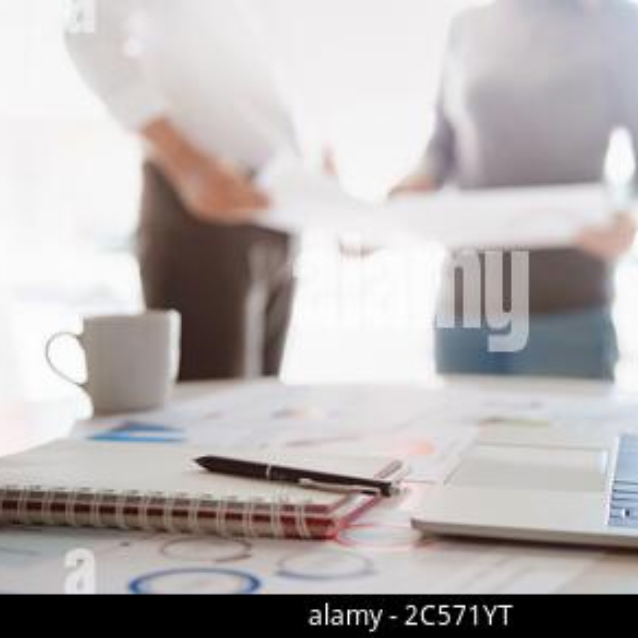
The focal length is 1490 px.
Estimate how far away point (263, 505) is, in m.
0.848
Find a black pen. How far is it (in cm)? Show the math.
Position in the image: (300, 477)
Opposite edges: (197, 462), (398, 490)
Size in the image = √((398 - 197)² + (490 - 462)²) = 203 px
Actual size ≈ 12.1 cm
Distance = focal length × actual size / size in the image = 1490 × 12.1 / 203 = 88.8 cm
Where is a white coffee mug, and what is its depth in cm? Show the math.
Position in the image: (127, 361)
Opposite edges: (55, 372), (178, 352)
Size in the image = √((178 - 55)² + (372 - 352)²) = 125 px
Actual size ≈ 9.9 cm
Distance = focal length × actual size / size in the image = 1490 × 9.9 / 125 = 118.0 cm
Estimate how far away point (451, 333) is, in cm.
165.1
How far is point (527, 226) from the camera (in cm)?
171.6
